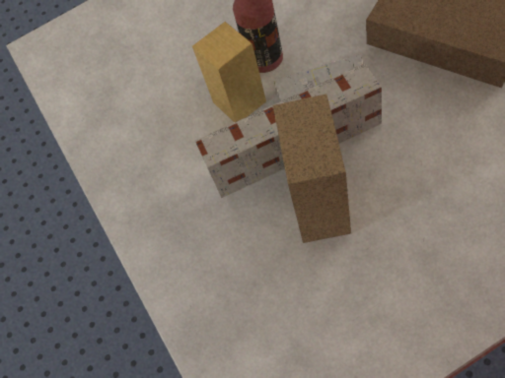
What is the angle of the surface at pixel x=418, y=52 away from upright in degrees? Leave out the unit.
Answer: 0
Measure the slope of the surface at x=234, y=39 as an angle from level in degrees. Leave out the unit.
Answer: 0
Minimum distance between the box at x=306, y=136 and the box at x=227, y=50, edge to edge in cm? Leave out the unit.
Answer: 11.3
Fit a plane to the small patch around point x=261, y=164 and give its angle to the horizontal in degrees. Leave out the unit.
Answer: 90
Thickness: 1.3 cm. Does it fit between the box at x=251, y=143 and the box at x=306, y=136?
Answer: no
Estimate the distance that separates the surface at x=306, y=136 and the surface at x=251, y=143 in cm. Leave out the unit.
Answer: 11.7
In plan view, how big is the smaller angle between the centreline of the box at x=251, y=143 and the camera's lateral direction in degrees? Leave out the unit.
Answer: 23
